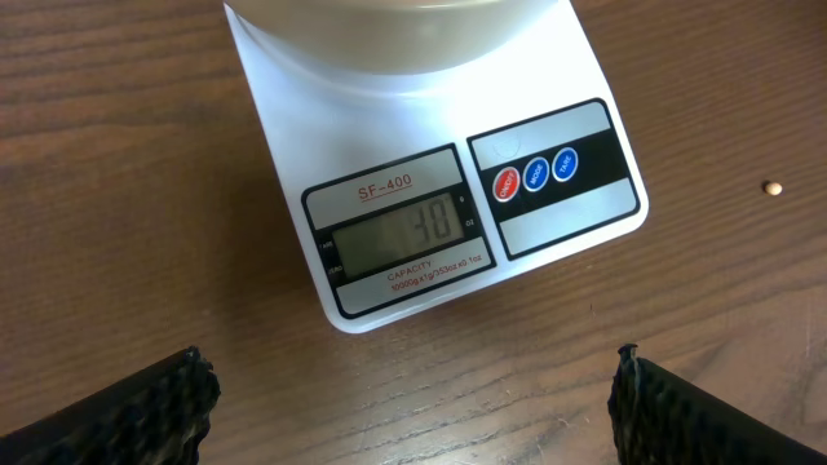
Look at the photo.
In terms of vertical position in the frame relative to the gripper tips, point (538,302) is further up.
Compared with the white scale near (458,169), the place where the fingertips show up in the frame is lower.
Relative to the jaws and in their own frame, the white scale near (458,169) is 1 inch to the right, 1 inch up and 4 inches forward.
